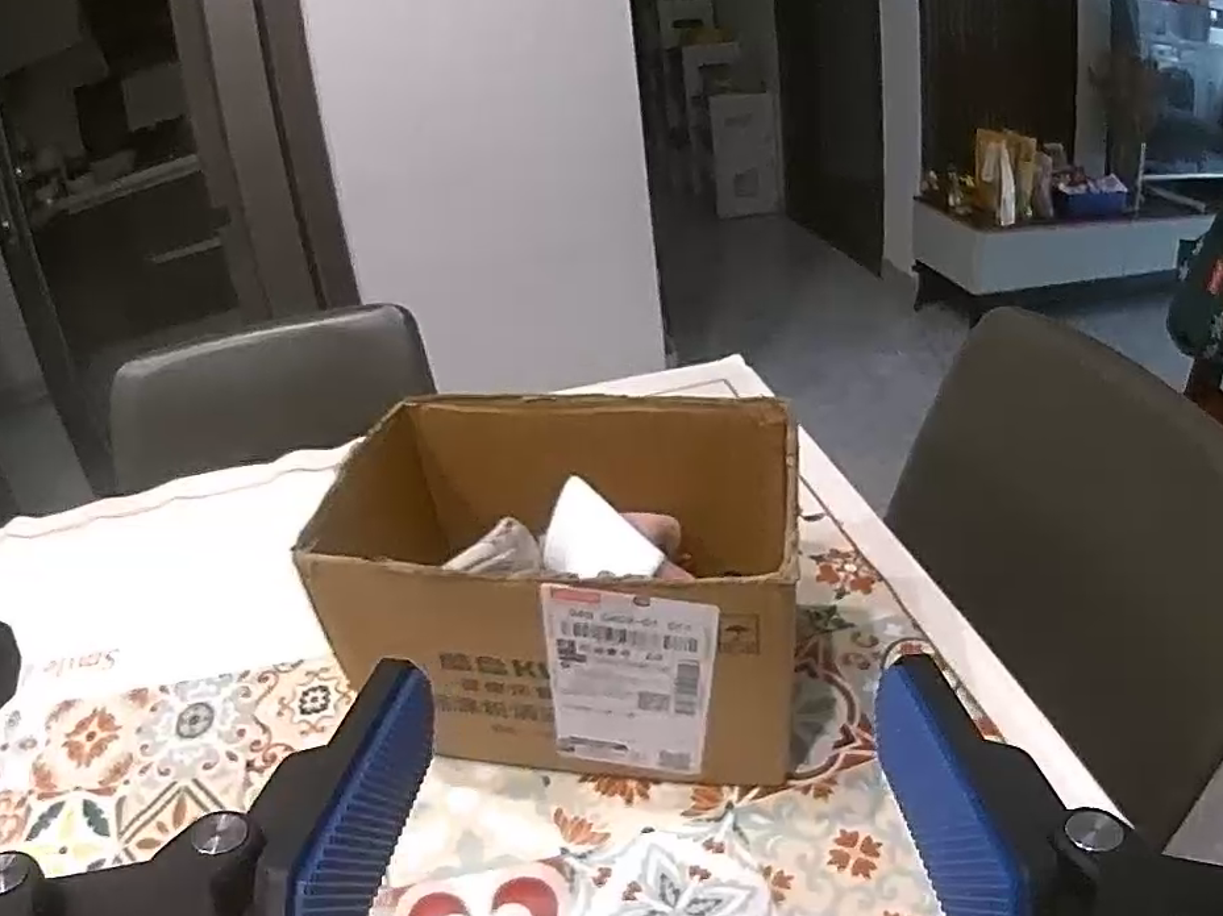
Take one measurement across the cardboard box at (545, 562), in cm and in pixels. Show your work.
True size ≈ 19.9 cm
Edge pixels: (543, 767), (548, 398)
Size in pixels = √((548 − 543)² + (767 − 398)²) = 369 px
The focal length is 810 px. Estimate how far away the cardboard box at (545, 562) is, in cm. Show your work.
Distance = focal length × true size ÷ size in pixels = 810 × 19.9 ÷ 369 = 43.7 cm
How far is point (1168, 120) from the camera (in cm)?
239.1
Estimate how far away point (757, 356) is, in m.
2.434
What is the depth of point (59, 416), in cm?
146.5
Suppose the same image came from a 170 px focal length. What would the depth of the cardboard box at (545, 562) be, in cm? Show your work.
Distance = focal length × true size ÷ size in pixels = 170 × 19.9 ÷ 369 = 9.2 cm
